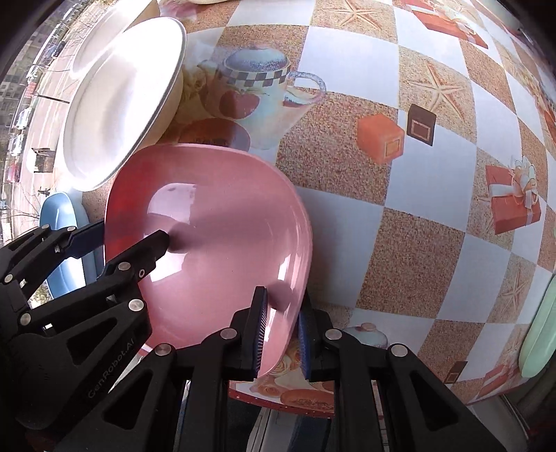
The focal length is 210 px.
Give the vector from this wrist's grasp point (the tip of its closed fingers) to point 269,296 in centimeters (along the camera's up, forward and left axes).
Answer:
(0.0, 0.0, 0.8)

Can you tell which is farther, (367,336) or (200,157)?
(367,336)

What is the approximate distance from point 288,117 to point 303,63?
0.05m

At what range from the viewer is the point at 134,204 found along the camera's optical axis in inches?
5.37

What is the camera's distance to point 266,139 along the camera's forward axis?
132 millimetres

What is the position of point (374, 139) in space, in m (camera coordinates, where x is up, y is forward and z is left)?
(0.064, 0.121, -0.062)

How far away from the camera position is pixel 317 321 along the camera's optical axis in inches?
3.56

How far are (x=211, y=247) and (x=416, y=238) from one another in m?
0.14

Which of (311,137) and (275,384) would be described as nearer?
(311,137)

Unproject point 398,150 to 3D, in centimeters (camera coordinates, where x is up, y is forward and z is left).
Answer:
(5.8, 11.9, -7.9)

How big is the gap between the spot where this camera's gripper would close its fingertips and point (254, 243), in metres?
0.04

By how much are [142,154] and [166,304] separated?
11.6cm

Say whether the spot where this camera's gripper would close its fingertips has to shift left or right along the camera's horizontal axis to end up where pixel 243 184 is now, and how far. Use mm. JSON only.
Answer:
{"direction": "left", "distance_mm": 23}

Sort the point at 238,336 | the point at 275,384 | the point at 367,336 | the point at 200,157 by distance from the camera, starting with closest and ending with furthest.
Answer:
the point at 238,336
the point at 200,157
the point at 367,336
the point at 275,384

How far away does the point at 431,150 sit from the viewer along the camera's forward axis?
0.11 m

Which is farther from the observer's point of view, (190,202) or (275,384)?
(275,384)

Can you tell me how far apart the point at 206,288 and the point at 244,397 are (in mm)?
137

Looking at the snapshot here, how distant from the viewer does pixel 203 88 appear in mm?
131

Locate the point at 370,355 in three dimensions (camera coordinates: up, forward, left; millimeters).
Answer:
(-45, 69, -35)

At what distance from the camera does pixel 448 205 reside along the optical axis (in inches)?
4.65

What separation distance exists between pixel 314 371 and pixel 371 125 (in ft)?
0.47

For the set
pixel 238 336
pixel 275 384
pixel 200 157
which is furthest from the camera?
pixel 275 384

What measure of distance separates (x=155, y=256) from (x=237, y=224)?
60mm

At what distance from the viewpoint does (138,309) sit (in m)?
0.07

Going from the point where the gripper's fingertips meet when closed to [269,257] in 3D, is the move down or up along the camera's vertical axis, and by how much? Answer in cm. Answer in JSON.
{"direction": "up", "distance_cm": 2.5}

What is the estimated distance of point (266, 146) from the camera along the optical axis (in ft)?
0.43

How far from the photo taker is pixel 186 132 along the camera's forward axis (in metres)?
0.14
